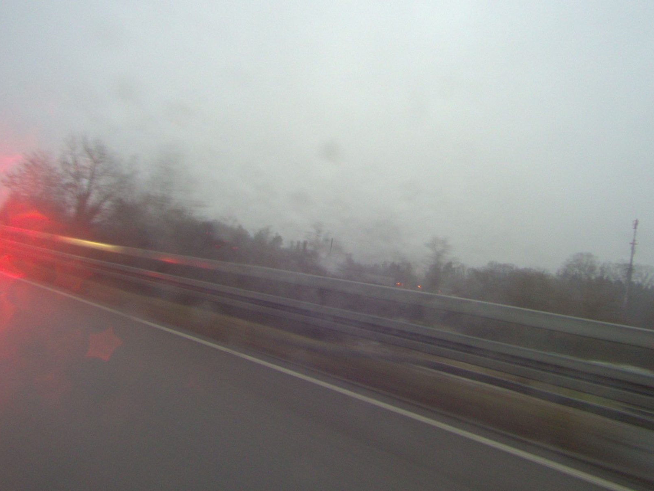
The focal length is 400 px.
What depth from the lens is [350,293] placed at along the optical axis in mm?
5901

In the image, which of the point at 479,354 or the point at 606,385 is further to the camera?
the point at 479,354

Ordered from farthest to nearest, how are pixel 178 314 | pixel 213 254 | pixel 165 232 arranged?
1. pixel 165 232
2. pixel 213 254
3. pixel 178 314

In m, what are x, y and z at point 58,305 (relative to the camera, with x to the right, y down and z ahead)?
(-5.00, 1.07, 7.67)

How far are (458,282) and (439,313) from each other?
462 millimetres

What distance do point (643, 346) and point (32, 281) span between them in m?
11.8

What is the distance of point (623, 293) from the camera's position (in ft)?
91.2

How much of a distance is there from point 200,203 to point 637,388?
51299mm

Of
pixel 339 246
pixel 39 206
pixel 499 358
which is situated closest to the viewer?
pixel 339 246

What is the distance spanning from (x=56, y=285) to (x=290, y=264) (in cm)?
556

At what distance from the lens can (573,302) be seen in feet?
96.1

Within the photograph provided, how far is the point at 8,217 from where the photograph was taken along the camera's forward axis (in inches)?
530

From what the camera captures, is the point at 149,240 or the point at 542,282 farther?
the point at 542,282

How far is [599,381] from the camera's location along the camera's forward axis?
4625 cm

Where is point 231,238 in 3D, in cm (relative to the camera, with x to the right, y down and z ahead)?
(-347, -25, 1483)

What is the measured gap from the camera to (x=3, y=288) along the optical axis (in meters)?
8.33

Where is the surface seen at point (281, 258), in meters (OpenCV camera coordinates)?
(-1.25, 0.36, 11.10)

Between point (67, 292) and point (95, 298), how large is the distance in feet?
2.61

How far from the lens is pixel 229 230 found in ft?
50.8

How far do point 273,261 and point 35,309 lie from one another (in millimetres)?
5347

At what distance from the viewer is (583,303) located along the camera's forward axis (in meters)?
27.0

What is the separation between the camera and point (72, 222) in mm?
19605
